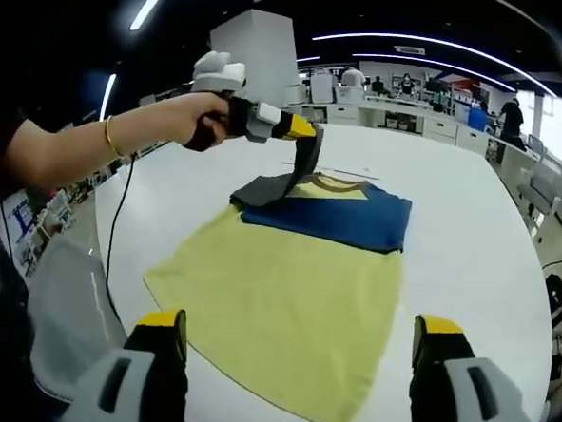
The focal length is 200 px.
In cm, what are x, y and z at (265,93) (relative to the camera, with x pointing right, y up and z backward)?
(-24.8, 169.6, -253.0)

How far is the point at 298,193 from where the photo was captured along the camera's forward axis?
0.428 metres

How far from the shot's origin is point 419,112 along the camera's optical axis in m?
1.768

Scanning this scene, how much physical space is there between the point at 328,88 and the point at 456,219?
2.346m

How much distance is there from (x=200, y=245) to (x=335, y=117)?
7.582 feet

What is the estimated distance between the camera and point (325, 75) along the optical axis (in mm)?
1986

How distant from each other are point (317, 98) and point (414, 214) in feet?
7.784

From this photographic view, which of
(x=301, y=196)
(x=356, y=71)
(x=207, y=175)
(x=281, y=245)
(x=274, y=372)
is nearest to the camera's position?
(x=274, y=372)

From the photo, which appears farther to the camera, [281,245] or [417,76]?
[417,76]

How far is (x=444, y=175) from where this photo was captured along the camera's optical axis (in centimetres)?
43.4

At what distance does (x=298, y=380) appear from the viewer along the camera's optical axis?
142mm

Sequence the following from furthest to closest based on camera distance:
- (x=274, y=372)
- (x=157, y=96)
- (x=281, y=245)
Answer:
(x=157, y=96)
(x=281, y=245)
(x=274, y=372)

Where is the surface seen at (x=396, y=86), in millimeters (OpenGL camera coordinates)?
(3035, 3517, -4031)

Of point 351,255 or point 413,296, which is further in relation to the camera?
point 351,255

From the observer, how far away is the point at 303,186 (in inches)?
17.76

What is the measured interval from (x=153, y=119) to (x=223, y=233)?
234 mm

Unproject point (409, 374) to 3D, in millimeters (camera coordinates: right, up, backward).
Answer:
(124, -162, -117)

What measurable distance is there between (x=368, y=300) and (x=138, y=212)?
0.640 m

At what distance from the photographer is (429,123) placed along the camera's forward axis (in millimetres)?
1540

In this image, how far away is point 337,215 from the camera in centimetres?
34.5

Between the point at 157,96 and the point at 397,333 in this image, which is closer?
the point at 397,333

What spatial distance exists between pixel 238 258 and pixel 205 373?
178 mm

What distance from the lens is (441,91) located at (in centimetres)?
320.2
